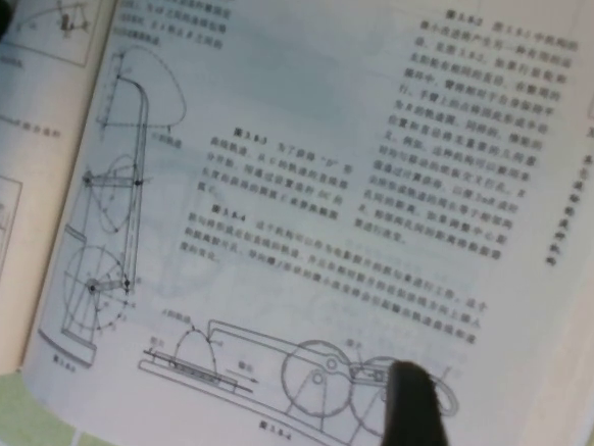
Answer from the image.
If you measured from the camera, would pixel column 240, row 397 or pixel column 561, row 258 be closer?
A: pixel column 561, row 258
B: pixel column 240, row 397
A
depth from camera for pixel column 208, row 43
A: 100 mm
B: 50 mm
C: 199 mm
C
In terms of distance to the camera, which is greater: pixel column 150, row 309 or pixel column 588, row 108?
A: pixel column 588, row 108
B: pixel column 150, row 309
B
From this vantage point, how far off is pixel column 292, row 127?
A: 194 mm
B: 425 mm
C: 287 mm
A
